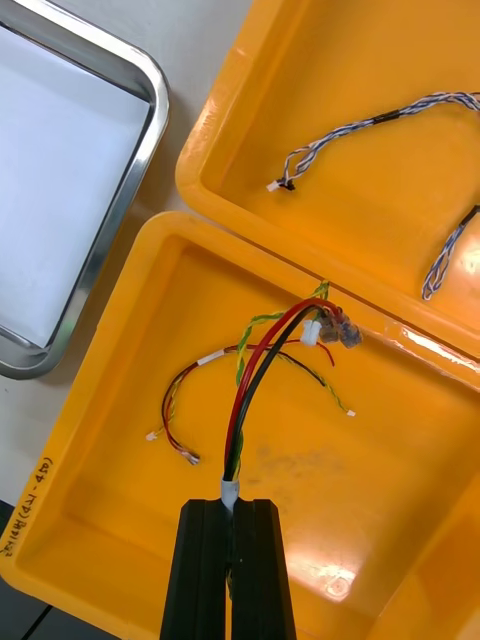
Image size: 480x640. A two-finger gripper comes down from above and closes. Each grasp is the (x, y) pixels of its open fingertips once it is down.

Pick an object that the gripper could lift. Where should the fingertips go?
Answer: [[168, 454], [190, 433]]

